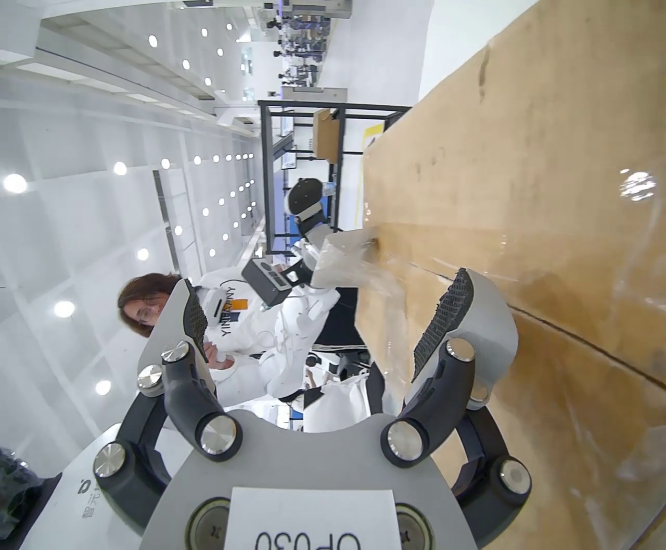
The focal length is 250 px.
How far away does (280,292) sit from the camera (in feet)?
1.08

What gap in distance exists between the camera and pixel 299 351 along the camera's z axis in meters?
0.55

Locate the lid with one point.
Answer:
[546,155]

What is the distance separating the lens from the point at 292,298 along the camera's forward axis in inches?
18.88
